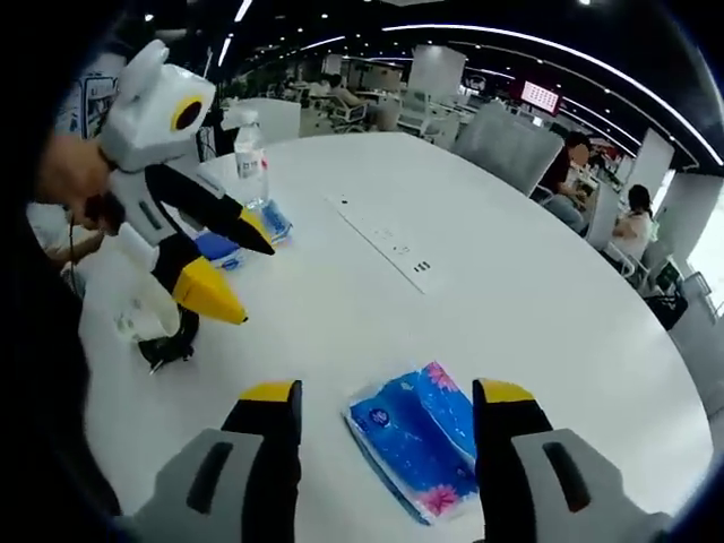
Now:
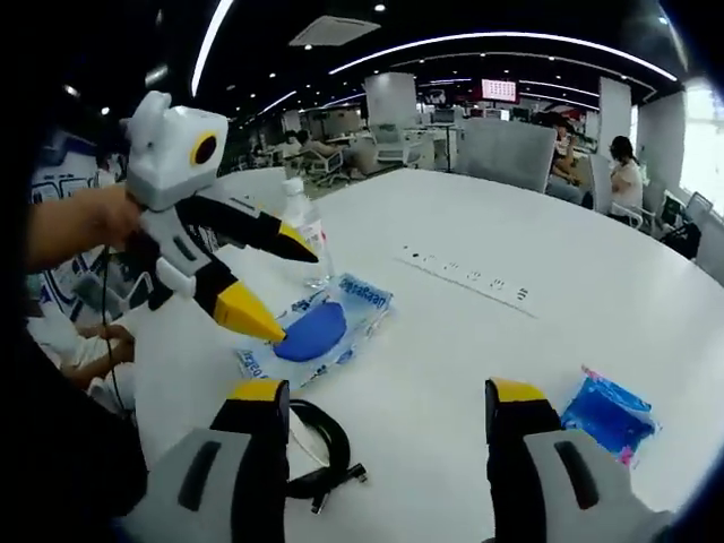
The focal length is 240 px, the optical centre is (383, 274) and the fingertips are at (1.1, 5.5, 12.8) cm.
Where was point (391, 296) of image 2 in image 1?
[291, 227]
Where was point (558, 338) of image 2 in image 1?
[432, 324]
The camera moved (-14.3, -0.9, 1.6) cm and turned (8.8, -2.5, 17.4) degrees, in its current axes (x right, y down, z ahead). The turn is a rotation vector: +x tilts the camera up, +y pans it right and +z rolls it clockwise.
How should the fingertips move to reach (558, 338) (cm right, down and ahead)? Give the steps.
In image 1: (432, 324)
Lens distortion: too large to triangulate
Depth ≈ 25.4 cm
Right of the camera ≈ 23.7 cm
Down from the camera ≈ 8.7 cm
Offset = (right, down, depth) - fingertips = (23.7, 8.7, 25.4) - (1.1, 5.5, 12.8) = (22.6, 3.2, 12.6) cm
Is that point where the fingertips would close? no
